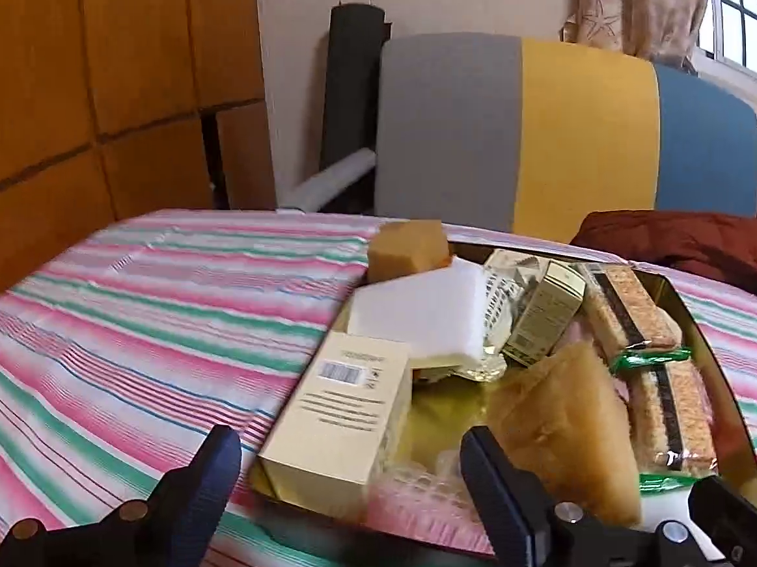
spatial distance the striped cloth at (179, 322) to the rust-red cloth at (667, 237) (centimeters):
67.0
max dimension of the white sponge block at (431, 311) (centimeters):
8.8
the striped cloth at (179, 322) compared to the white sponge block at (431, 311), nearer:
white sponge block
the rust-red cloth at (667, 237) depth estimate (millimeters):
458
